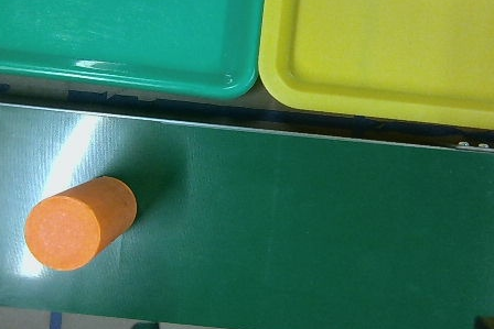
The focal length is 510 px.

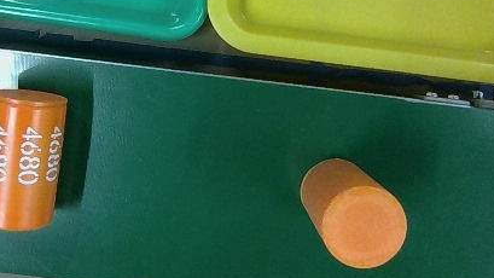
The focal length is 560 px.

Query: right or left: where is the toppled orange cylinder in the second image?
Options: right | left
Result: right
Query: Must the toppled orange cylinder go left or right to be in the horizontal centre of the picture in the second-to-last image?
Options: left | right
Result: right
